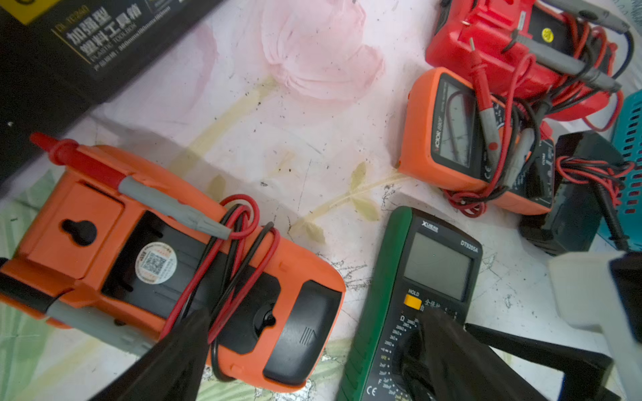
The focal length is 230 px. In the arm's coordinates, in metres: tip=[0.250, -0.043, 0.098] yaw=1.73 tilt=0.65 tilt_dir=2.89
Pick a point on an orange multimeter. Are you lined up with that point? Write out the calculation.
Orange multimeter: at (166, 264)
Spot straight below the gripper: (299, 296)
Gap right in the image: about -0.070 m
Gap up in the image: about 0.019 m
Image right, in the arm's axes = (cos(yaw), sin(yaw)) = (cos(1.73), sin(1.73)) = (-0.159, 0.987)
Image up, in the arm's axes = (-sin(yaw), cos(yaw)) = (-0.987, -0.159)
Move = gap right * image right + gap up * image up = -0.070 * (-0.159, 0.987) + 0.019 * (-0.987, -0.159) = (-0.008, -0.072) m
New position = tip + move = (0.250, -0.043) + (-0.008, -0.072) = (0.242, -0.115) m
Length of the move = sqrt((-0.008)^2 + (-0.072)^2) = 0.072 m
Lined up (within 0.02 m)? 0.072 >= 0.02, so no
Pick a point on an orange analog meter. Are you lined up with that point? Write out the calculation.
Orange analog meter: at (448, 132)
Spot straight below the gripper: (299, 296)
Gap right in the image: about 0.115 m
Gap up in the image: about 0.102 m
Image right, in the arm's axes = (cos(yaw), sin(yaw)) = (cos(1.73), sin(1.73)) = (-0.159, 0.987)
Image up, in the arm's axes = (-sin(yaw), cos(yaw)) = (-0.987, -0.159)
Move = gap right * image right + gap up * image up = 0.115 * (-0.159, 0.987) + 0.102 * (-0.987, -0.159) = (-0.119, 0.097) m
New position = tip + move = (0.250, -0.043) + (-0.119, 0.097) = (0.131, 0.054) m
Length of the move = sqrt((-0.119)^2 + 0.097^2) = 0.154 m
Lined up (within 0.02 m)? 0.154 >= 0.02, so no
